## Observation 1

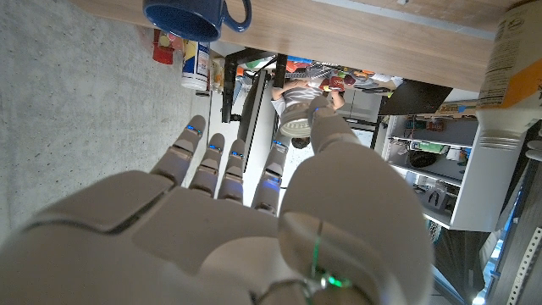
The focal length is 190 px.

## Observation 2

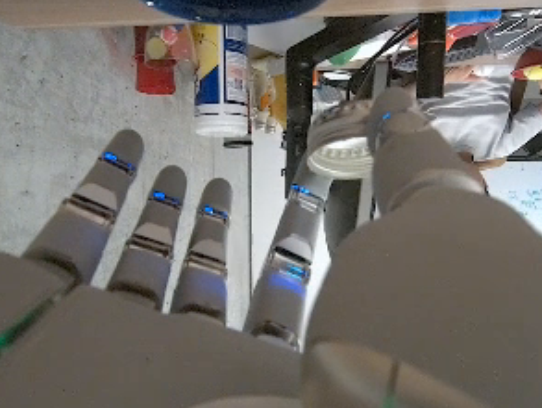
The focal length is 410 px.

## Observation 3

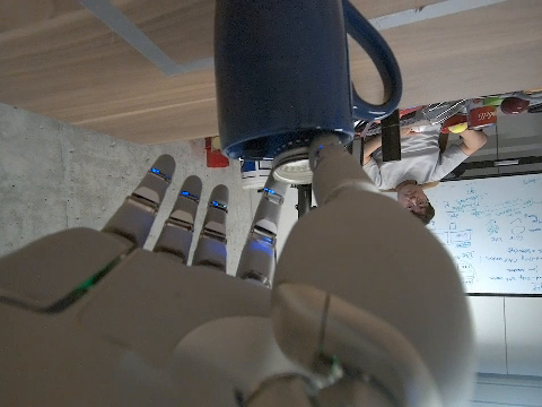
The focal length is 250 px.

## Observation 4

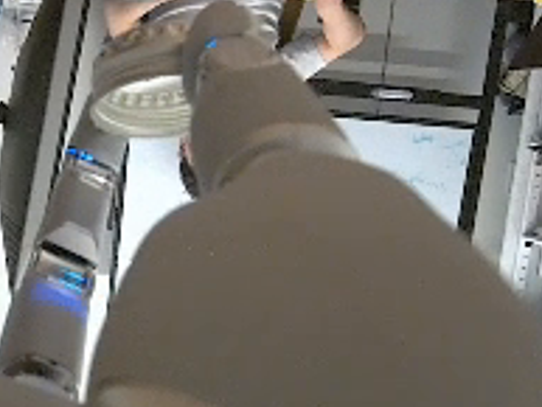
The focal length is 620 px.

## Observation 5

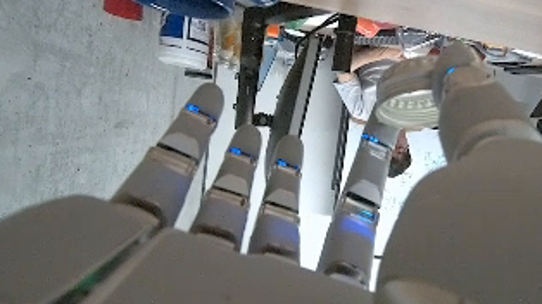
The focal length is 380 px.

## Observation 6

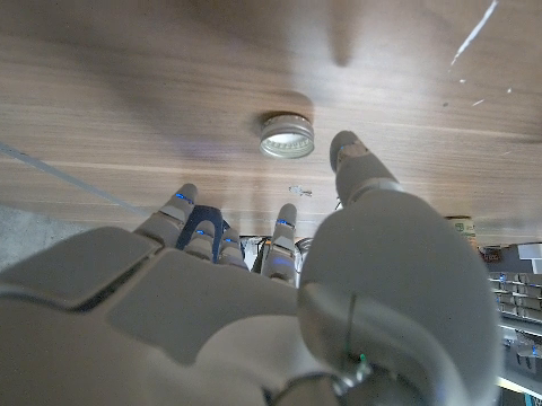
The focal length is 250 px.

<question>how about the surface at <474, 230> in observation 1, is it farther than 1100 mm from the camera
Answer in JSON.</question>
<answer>{"value": true}</answer>
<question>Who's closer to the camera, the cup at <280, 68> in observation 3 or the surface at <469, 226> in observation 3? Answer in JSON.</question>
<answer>{"value": "cup at <280, 68> in observation 3"}</answer>
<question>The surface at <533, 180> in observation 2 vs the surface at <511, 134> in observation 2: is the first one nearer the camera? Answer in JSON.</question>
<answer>{"value": false}</answer>
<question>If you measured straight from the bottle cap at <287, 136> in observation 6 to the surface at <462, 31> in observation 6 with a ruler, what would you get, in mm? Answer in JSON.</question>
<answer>{"value_mm": 95}</answer>
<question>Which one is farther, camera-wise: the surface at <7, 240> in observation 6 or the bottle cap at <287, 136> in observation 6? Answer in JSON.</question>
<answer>{"value": "surface at <7, 240> in observation 6"}</answer>
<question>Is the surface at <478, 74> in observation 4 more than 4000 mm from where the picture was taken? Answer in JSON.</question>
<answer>{"value": false}</answer>
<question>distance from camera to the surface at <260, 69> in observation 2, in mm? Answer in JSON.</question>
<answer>{"value_mm": 1082}</answer>
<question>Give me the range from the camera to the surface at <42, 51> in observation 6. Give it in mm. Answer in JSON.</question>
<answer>{"value_mm": 128}</answer>
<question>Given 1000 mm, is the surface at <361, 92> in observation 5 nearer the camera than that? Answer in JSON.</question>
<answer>{"value": false}</answer>
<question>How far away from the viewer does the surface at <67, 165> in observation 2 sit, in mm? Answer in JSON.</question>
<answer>{"value_mm": 647}</answer>
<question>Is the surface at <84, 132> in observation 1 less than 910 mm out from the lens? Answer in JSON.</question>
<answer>{"value": true}</answer>
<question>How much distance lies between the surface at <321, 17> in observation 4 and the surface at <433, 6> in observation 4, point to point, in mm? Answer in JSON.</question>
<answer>{"value_mm": 967}</answer>
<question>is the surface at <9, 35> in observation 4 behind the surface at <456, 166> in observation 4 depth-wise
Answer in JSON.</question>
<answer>{"value": false}</answer>
